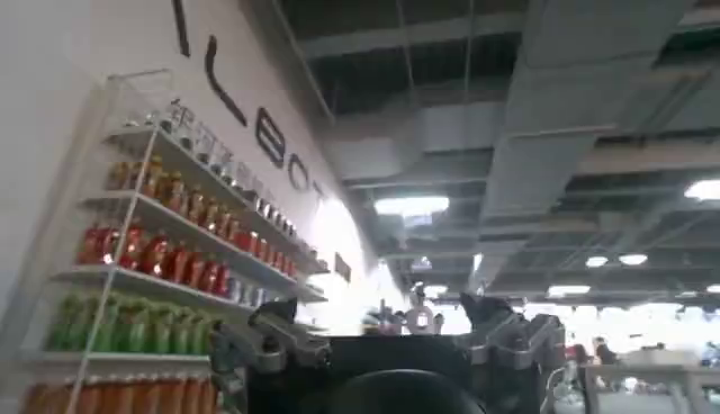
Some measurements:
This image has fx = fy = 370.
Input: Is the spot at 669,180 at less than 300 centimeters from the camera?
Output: No
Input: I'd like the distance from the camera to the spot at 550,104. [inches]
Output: 139.4 inches
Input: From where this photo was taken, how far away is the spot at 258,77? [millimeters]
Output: 3347 millimeters
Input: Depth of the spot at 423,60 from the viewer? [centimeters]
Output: 432.5 centimeters
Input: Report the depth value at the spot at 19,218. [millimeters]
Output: 1409 millimeters
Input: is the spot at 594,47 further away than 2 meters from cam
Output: Yes
